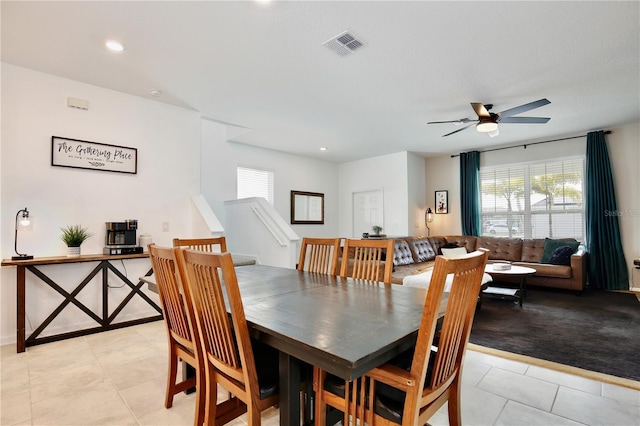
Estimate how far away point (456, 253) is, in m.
5.012
